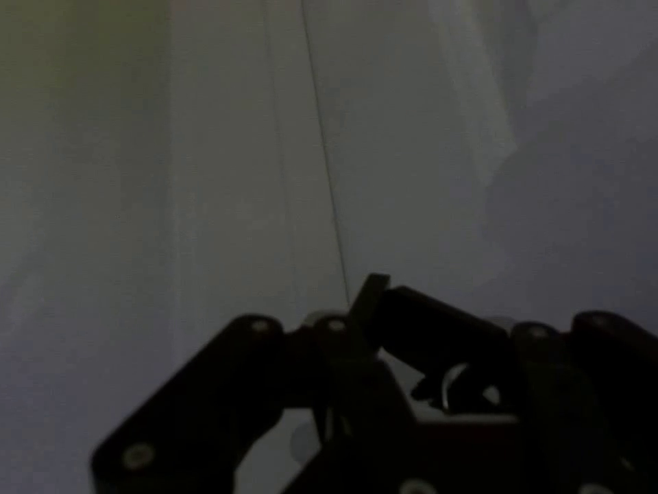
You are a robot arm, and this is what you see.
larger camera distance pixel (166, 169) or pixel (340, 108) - pixel (340, 108)
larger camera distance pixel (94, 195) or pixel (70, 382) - pixel (94, 195)
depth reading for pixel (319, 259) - 32.0 cm
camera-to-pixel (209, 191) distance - 31.8 cm
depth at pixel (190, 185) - 31.6 cm
